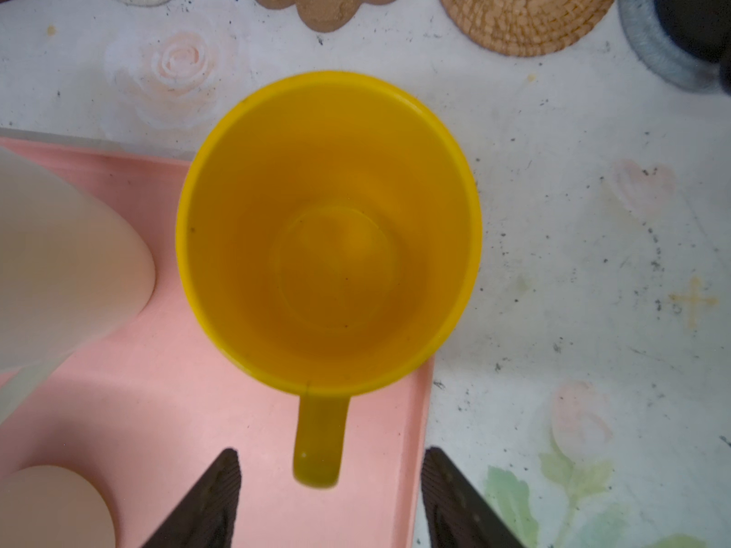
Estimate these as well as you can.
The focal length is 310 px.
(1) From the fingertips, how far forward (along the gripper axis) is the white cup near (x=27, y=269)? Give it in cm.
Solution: about 2.7 centimeters
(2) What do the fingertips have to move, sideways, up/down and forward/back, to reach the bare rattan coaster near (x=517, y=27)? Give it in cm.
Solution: 11.1 centimeters right / 13.5 centimeters up / 16.0 centimeters forward
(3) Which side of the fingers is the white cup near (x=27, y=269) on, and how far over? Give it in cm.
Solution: 9.3 centimeters left
